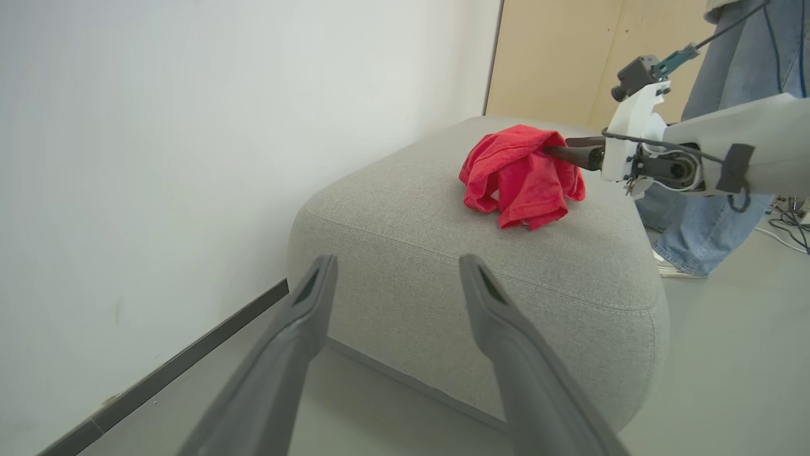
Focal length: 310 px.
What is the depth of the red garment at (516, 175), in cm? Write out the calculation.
Physical size: about 14.1 cm
Edges: (498, 132), (539, 227)
Size in pixels = sqrt((539 - 498)^2 + (227 - 132)^2) = 103 px
Depth = focal length * physical size / size in pixels = 310 * 14.1 / 103 = 42.4 cm
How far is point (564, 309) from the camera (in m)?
0.356
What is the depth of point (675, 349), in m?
0.691
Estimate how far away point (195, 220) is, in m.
0.557
